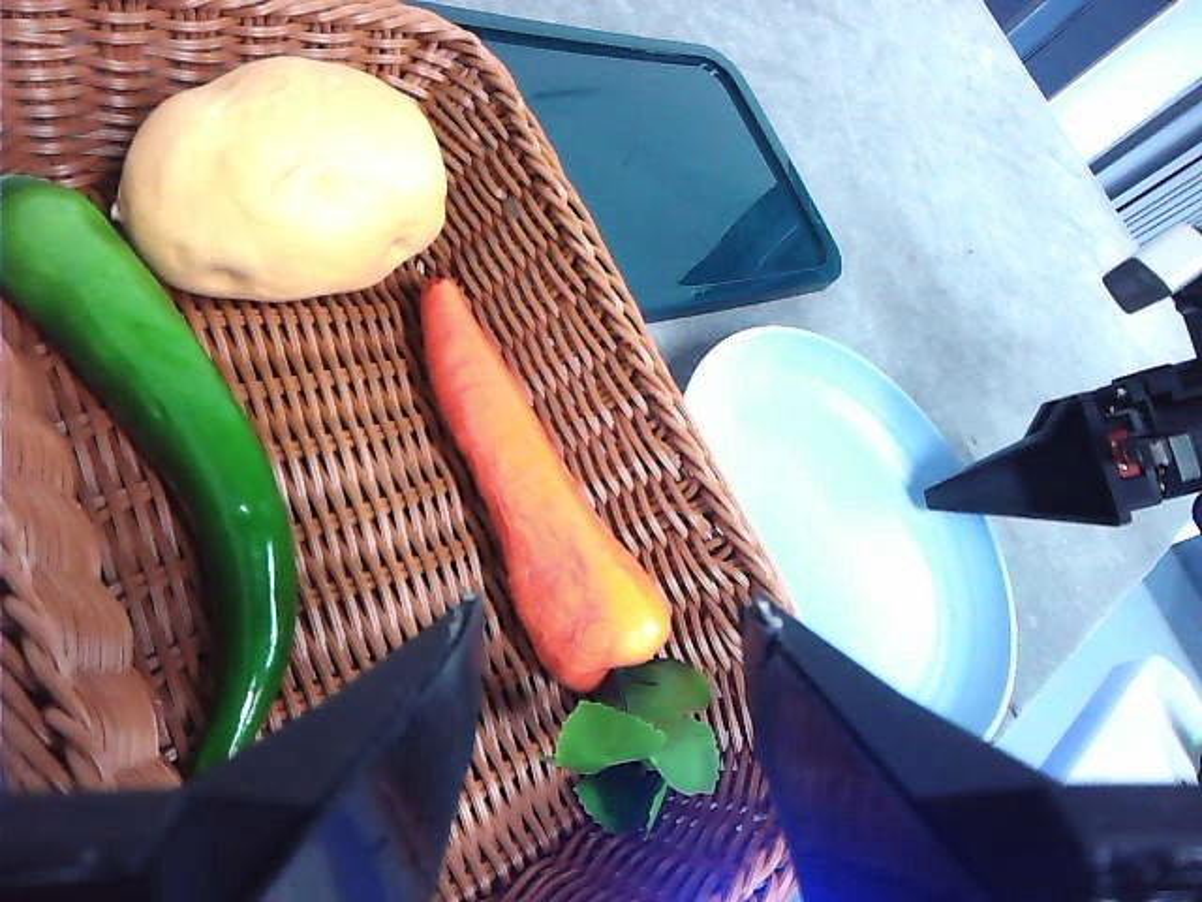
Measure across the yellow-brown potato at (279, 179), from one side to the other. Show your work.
Physical size: about 6.8 cm
Edge pixels: (279, 57), (279, 301)
Size in the image = 301 - 57 = 244 px
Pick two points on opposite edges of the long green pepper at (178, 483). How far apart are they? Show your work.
Physical size: about 14.5 cm
Edge pixels: (58, 184), (268, 707)
Size in the image = sqrt((268 - 58)^2 + (707 - 184)^2) = 564 px
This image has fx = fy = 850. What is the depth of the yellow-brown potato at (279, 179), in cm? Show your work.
Distance = focal length * physical size / size in the image = 850 * 6.8 / 244 = 23.7 cm
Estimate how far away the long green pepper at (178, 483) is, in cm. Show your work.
Distance = focal length * physical size / size in the image = 850 * 14.5 / 564 = 21.9 cm
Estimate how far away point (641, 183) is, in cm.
43.7
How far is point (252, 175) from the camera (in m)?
0.225
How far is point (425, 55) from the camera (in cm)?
29.9
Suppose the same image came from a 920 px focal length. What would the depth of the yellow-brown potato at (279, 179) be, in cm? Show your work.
Distance = focal length * physical size / size in the image = 920 * 6.8 / 244 = 25.6 cm
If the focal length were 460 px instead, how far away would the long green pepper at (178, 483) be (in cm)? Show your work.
Distance = focal length * physical size / size in the image = 460 * 14.5 / 564 = 11.8 cm
